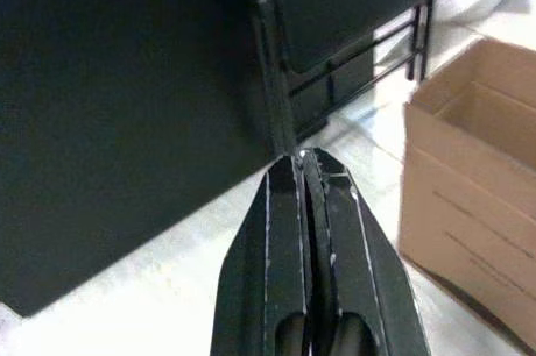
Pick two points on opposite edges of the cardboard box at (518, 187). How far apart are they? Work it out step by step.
Real size ~ 42.4 cm
Opposite edges: (518, 48), (518, 336)
Size in the image = 336 - 48 = 288 px
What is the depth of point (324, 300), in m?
0.069
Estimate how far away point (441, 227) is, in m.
0.702
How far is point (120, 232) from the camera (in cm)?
92.0
